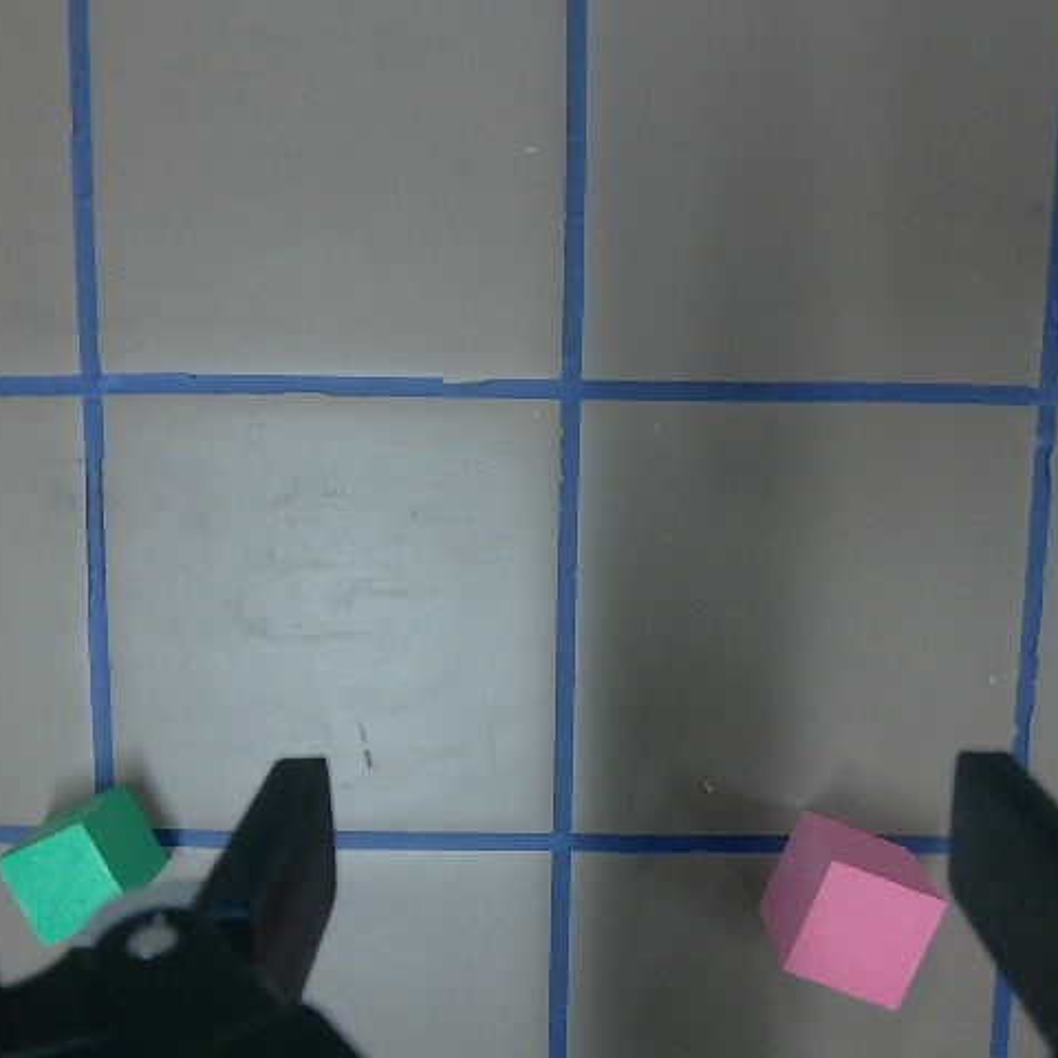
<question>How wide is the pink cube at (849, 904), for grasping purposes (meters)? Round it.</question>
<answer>0.08</answer>
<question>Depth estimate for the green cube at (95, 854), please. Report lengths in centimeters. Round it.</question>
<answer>48</answer>
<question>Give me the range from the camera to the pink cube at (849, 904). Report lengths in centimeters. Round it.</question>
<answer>48</answer>
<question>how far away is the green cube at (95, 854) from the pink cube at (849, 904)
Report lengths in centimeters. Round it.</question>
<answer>35</answer>
